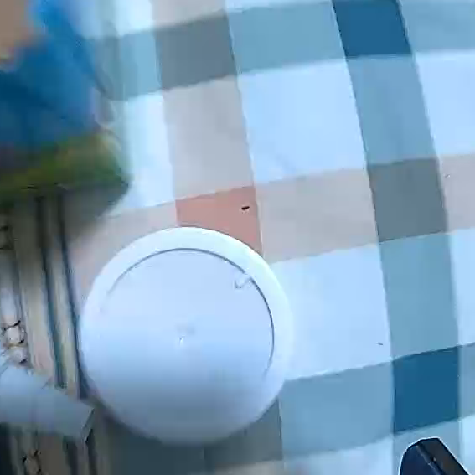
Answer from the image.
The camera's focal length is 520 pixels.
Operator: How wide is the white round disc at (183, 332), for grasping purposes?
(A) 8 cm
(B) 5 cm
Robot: (A)
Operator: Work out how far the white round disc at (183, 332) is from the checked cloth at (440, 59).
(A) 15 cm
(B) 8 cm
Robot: (A)
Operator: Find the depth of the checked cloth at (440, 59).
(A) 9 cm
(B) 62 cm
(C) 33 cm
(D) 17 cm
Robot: (D)
